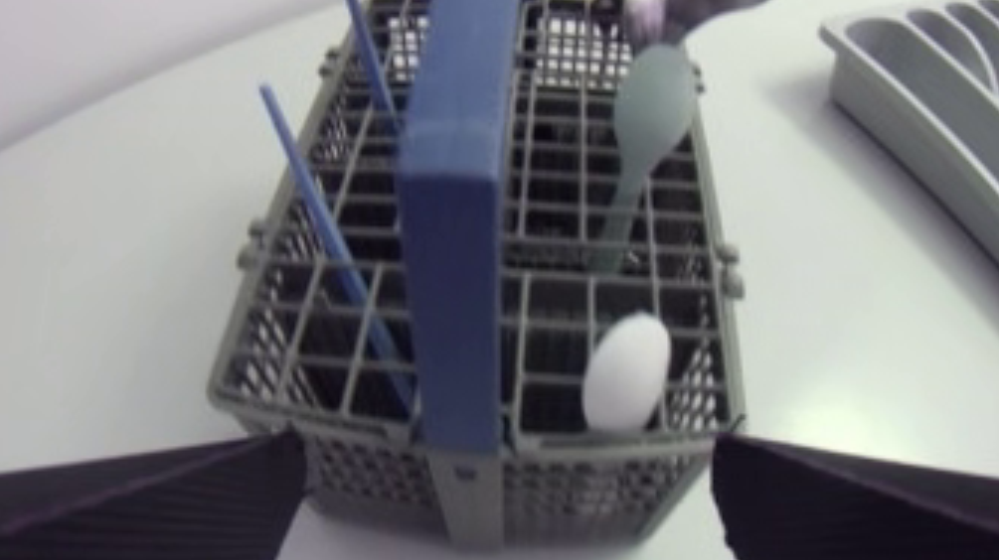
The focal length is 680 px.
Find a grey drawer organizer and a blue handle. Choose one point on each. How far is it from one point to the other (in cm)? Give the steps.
Grey drawer organizer: at (961, 87), depth ≈ 39.1 cm
Blue handle: at (451, 174), depth ≈ 10.1 cm
Gap in the image plane ≈ 35.4 cm
Depth gap = 39.1 - 10.1 = 29.0 cm
Straight-line distance = sqrt(gap in the image plane^2 + depth gap^2) = sqrt(35.4^2 + 29.0^2) = 45.8 cm
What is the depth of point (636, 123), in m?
0.20
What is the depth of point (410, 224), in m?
0.11
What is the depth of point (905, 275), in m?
0.35
